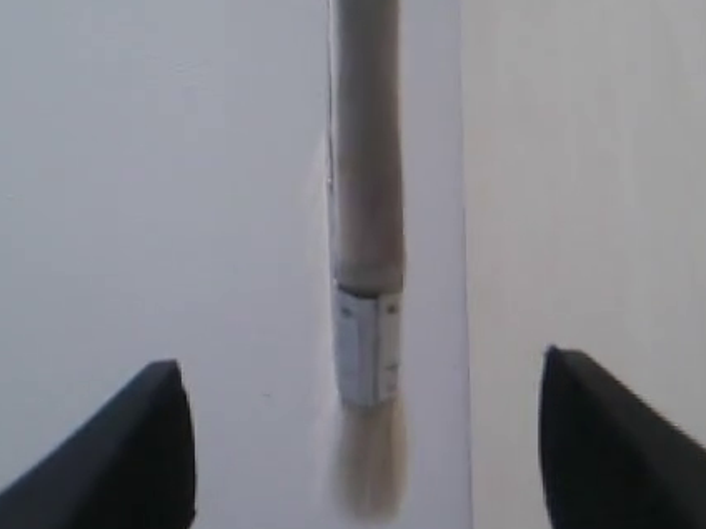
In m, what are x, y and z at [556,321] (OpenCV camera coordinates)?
(0.103, 0.029, 0.417)

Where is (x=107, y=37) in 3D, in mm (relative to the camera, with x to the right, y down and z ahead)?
(-144, -134, 475)

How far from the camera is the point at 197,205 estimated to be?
0.469 meters

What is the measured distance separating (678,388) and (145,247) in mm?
276

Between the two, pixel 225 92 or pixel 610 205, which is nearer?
pixel 610 205

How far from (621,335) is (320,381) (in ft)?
0.565

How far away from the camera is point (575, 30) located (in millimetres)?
422

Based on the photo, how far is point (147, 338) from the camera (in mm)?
434

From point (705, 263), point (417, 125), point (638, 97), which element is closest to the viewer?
point (705, 263)

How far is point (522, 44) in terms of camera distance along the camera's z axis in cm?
47.5

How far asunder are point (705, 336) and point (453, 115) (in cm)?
26.6

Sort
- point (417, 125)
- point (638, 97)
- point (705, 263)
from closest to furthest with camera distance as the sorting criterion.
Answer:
point (705, 263)
point (638, 97)
point (417, 125)

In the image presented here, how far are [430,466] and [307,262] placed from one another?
5.41 inches

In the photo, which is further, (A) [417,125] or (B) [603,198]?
(A) [417,125]

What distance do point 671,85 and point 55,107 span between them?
32.3 cm

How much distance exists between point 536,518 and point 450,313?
0.438ft

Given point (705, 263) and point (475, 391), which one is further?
point (475, 391)

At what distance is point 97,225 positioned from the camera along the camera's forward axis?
0.445 m

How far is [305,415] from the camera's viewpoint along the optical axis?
45.9 cm

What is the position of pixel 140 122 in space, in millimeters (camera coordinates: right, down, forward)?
(-123, -83, 472)

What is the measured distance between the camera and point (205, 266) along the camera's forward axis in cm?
45.8

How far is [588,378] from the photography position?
0.347ft

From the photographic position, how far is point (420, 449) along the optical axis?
48.3 centimetres
